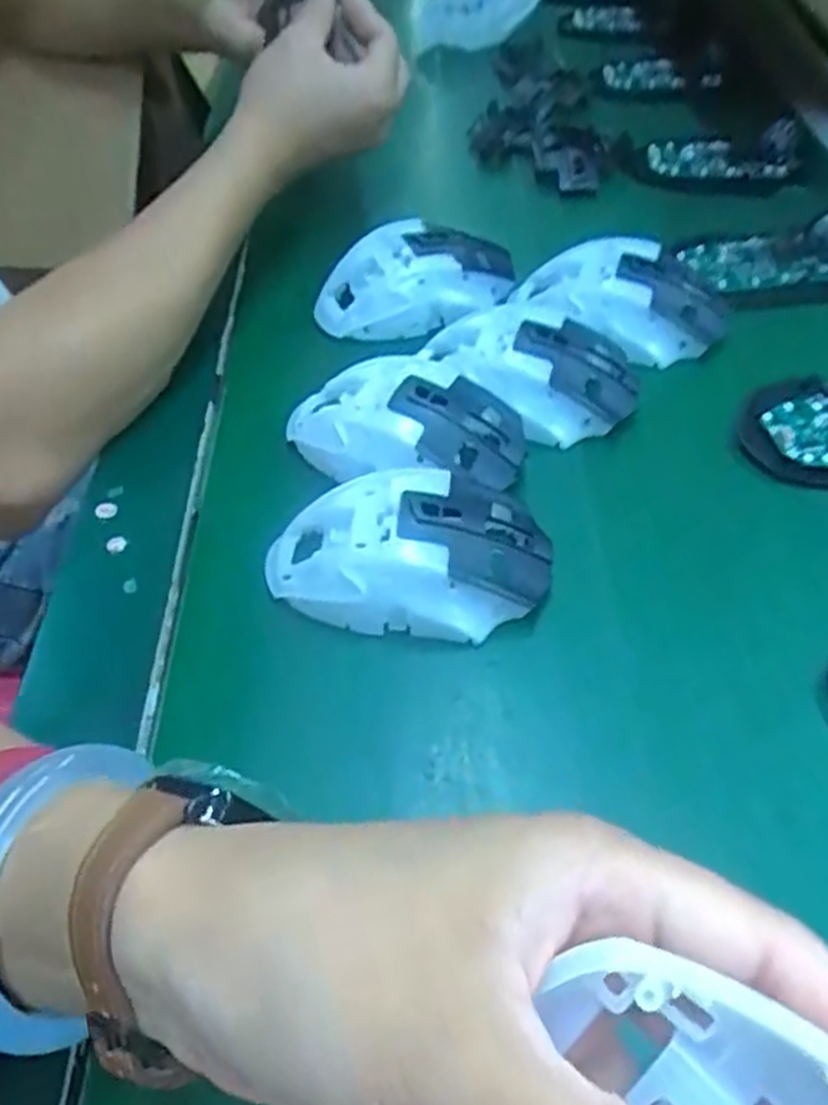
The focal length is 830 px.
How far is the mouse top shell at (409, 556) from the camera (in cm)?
33.8
